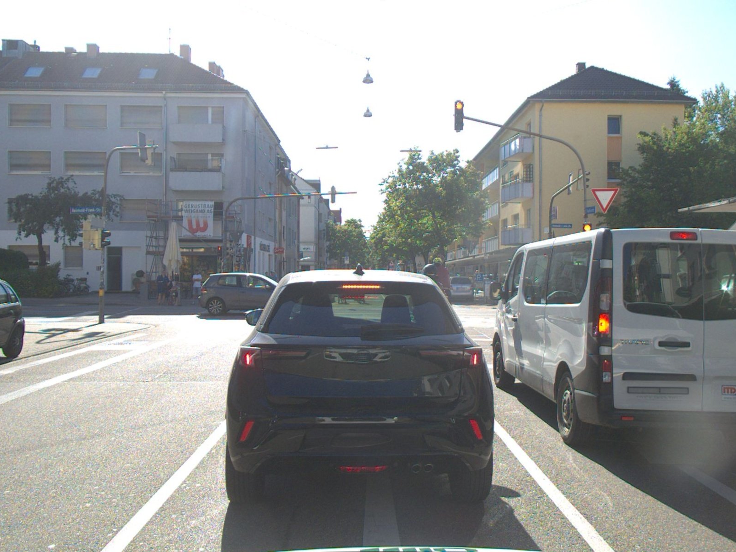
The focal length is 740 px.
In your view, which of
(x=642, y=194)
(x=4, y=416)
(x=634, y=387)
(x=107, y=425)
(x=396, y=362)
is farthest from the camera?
(x=642, y=194)

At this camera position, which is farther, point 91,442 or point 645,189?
point 645,189

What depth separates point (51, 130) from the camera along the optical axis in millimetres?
46809

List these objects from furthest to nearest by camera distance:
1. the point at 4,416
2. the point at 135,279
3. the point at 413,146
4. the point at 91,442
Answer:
the point at 413,146 → the point at 135,279 → the point at 4,416 → the point at 91,442

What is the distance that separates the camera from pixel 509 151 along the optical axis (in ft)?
161

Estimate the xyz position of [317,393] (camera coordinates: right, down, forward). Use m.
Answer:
(-0.30, 0.67, 4.44)

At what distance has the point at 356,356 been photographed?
451cm

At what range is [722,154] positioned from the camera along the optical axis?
121 feet

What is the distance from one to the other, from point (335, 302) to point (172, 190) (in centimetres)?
4273

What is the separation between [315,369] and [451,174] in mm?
49888

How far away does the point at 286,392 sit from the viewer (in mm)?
4582

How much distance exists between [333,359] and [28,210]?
3765 centimetres

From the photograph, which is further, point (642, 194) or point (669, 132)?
point (669, 132)

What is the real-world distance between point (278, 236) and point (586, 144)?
97.8 feet

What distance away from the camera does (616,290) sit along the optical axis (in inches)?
243

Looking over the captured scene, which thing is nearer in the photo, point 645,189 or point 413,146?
point 645,189

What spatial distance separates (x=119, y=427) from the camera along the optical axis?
7.56 meters

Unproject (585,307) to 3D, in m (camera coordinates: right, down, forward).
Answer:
(1.96, 0.27, 6.65)

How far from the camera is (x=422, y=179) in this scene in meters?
55.3

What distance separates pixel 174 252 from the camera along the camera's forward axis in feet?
139

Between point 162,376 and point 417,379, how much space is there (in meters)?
7.64

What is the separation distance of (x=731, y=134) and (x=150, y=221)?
35249mm

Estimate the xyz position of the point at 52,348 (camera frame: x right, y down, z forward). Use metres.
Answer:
(-6.61, 1.44, 15.67)
